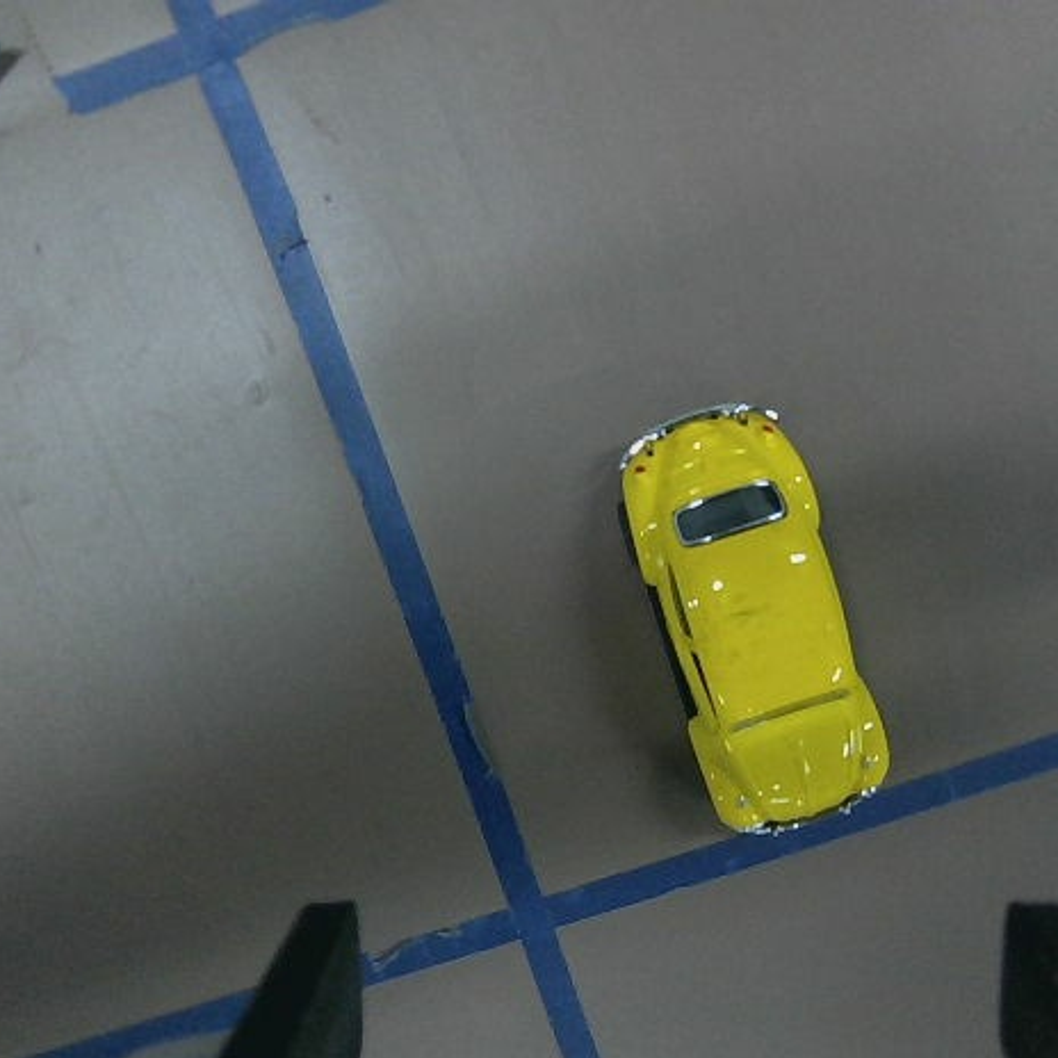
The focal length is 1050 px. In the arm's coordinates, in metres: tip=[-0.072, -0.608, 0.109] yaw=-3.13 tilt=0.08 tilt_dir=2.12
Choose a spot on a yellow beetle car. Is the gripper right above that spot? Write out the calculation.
Yellow beetle car: pixel (717, 514)
Going straight down, the gripper lands at: (618, 694)
Offset right in the image: about 0.022 m
Offset up in the image: about 0.050 m
Image right, in the arm's axes = (cos(yaw), sin(yaw)) = (cos(-3.13), sin(-3.13)) = (-1.000, -0.012)
Image up, in the arm's axes = (-sin(yaw), cos(yaw)) = (0.012, -1.000)
Move = offset right * image right + offset up * image up = 0.022 * (-1.000, -0.012) + 0.050 * (0.012, -1.000) = (-0.021, -0.050) m
New position = tip + move = (-0.072, -0.608) + (-0.021, -0.050) = (-0.093, -0.658) m
Length of the move = sqrt((-0.021)^2 + (-0.050)^2) = 0.054 m
Lined up (within 0.02 m)? 0.054 >= 0.02, so no
